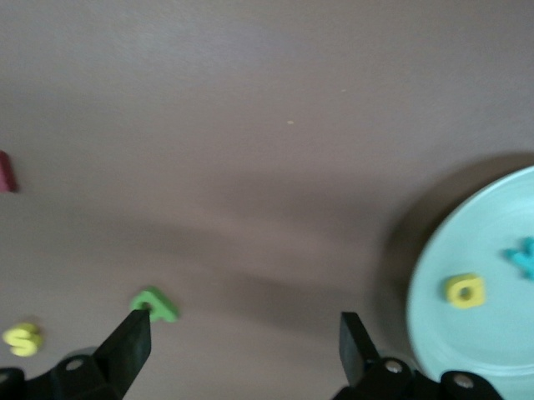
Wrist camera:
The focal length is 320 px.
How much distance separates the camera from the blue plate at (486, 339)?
10.1 inches
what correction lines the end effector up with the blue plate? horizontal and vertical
right by 7.3 inches, down by 2.4 inches
